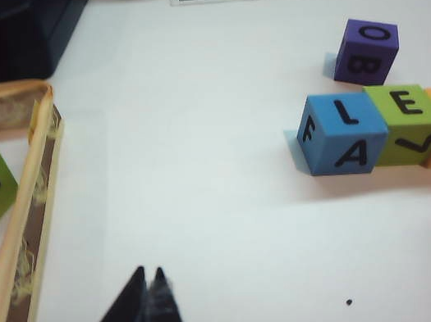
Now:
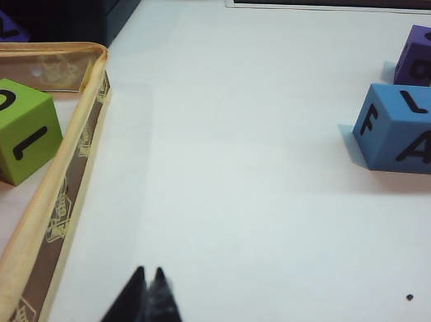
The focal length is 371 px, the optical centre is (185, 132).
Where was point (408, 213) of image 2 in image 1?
[347, 216]
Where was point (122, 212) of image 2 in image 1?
[86, 255]
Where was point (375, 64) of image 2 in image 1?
[317, 57]
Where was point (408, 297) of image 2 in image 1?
[348, 302]
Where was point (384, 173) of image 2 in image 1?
[326, 177]
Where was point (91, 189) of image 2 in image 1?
[53, 235]
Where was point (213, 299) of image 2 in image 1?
out of view
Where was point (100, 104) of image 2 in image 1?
[52, 141]
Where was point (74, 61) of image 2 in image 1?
[20, 100]
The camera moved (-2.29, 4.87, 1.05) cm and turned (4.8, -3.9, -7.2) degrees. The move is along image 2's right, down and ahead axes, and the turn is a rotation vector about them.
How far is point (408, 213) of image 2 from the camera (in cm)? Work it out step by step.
Same point in image 1: (347, 216)
Lens distortion: small
With the camera's turn undone = (347, 216) rotated by (-4.8, 3.9, 7.2) degrees = (368, 275)
Disparity in y = 275 - 213 = 62 px
Pixels from centre = 275 - 132 = 143 px
Depth = (focal length * move down - pixels from centre * move ahead) / disparity = (371 * 4.87 - 143 * 1.05) / 62 = (1806.77 - 150.15) / 62 = 1656.62 / 62 = 26.7 cm
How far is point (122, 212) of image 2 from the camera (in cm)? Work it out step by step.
Same point in image 1: (86, 255)
Lens distortion: small
With the camera's turn undone = (86, 255) rotated by (-4.8, 3.9, 7.2) degrees = (93, 276)
Disparity in y = 276 - 212 = 64 px
Pixels from centre = 276 - 132 = 144 px
Depth = (focal length * move down - pixels from centre * move ahead) / disparity = (371 * 4.87 - 144 * 1.05) / 64 = (1806.77 - 151.2) / 64 = 1655.57 / 64 = 25.9 cm
